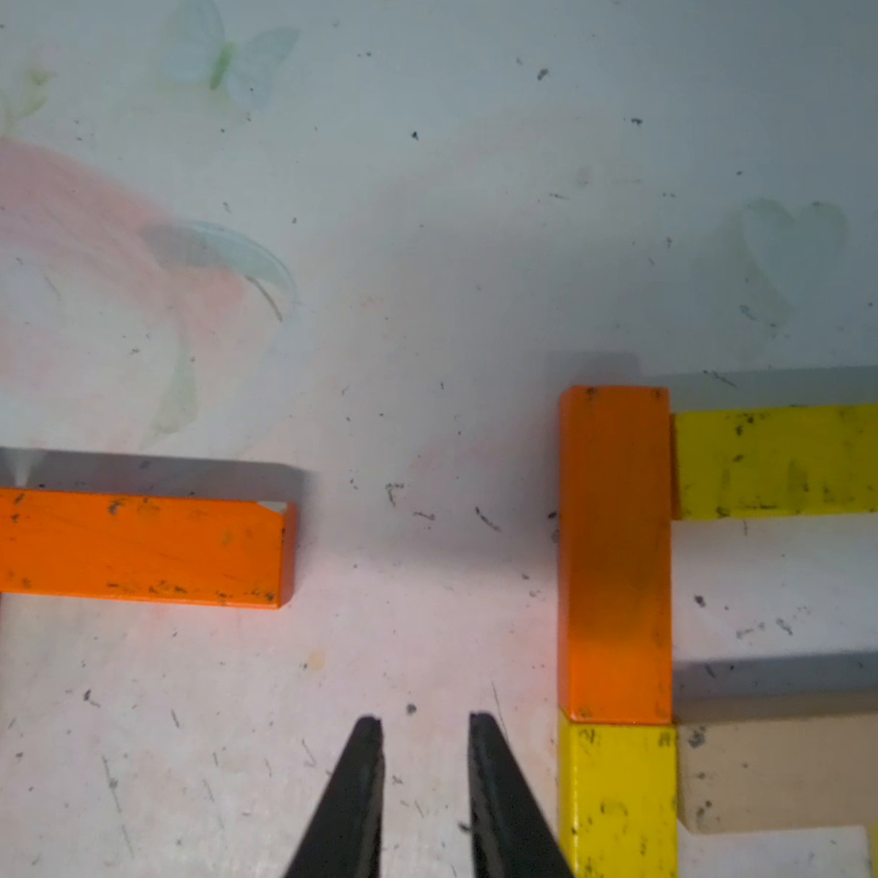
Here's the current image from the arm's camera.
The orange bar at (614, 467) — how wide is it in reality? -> 31 millimeters
